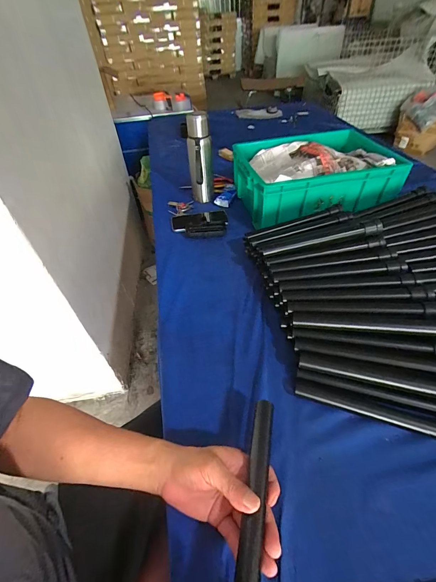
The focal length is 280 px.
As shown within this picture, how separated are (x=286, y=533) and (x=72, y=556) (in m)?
0.285

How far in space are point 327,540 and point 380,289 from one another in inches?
14.81

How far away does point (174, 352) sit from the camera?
20.10 inches

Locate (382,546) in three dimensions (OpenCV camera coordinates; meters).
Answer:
(0.186, 0.289, 0.313)

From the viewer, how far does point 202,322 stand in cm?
54.9

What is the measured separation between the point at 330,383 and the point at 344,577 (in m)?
0.214

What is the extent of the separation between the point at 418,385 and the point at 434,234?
1.108ft

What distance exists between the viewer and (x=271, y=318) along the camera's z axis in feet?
1.779

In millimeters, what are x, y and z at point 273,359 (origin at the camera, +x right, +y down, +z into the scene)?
(96, 120, 483)

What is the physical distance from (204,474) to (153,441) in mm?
86

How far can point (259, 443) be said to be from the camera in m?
0.341

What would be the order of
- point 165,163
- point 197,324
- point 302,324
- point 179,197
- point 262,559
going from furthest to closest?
point 165,163, point 179,197, point 197,324, point 302,324, point 262,559

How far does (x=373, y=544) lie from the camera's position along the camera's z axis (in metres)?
0.315

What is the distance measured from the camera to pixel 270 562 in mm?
270

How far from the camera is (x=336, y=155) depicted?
759mm

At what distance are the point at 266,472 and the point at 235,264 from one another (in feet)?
1.454

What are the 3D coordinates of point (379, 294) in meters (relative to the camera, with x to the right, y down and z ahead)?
(0.285, 0.006, 0.487)

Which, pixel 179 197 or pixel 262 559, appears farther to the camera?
pixel 179 197

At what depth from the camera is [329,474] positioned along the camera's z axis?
36.4 centimetres

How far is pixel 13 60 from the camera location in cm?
58.2

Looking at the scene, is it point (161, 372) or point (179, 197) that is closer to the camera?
point (161, 372)

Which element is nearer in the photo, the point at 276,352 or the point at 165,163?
the point at 276,352

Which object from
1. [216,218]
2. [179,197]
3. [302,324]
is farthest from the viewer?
[179,197]
